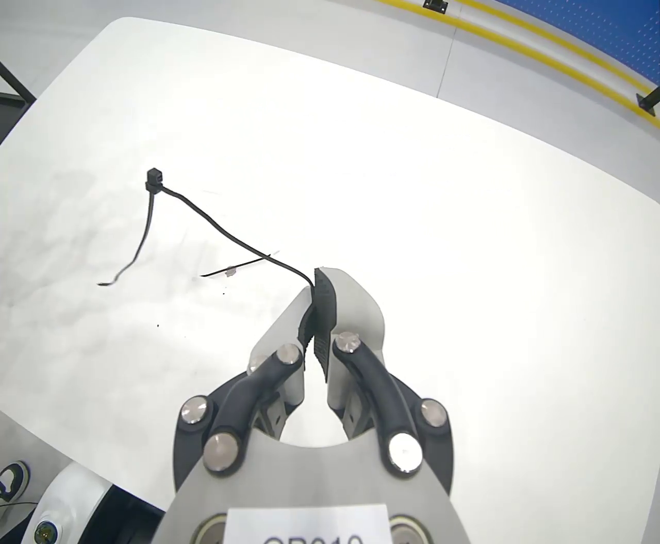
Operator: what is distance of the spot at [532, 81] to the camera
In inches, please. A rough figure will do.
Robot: About 51 in.
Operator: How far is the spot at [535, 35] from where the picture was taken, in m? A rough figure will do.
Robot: About 1.31 m.
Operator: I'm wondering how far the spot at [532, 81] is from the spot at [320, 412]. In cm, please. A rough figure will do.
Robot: About 204 cm.
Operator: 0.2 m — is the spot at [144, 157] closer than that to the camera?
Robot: No.
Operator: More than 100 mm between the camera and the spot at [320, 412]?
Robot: Yes.
